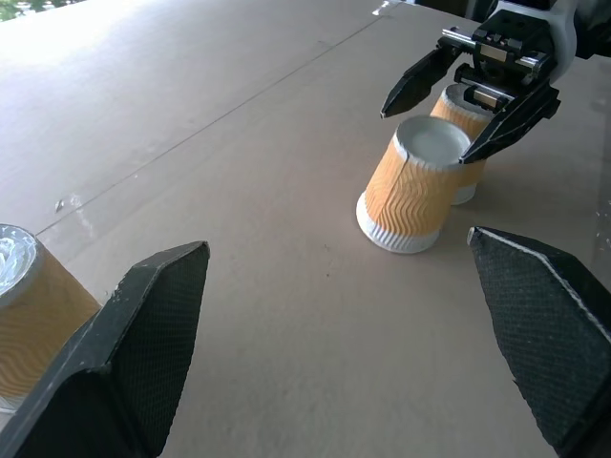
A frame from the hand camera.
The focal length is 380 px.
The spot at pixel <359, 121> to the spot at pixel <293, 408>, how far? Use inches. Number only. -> 11.9
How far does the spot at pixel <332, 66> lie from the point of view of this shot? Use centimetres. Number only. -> 49.9
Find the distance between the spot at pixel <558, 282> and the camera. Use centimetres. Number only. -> 6.8
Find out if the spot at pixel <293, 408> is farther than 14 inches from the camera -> No
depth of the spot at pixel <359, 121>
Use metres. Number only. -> 0.407
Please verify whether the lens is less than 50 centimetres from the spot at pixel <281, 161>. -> Yes
